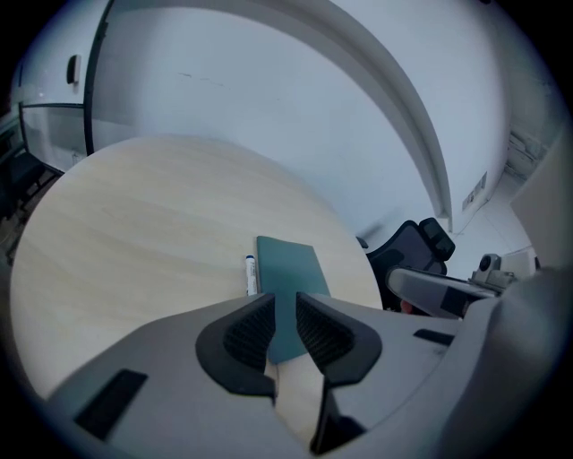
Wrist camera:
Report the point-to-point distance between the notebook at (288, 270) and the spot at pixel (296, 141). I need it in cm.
67.2 centimeters
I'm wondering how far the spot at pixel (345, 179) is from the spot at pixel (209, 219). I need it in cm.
84.9 centimeters
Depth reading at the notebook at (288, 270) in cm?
27.0 centimeters
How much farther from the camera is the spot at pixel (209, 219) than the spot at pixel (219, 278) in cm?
6.1 centimeters
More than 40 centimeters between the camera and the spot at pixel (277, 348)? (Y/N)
N
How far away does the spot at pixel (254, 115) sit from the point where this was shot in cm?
54.2 centimeters
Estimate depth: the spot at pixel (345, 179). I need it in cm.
83.3 centimeters
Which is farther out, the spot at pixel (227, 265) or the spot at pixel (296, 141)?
the spot at pixel (296, 141)
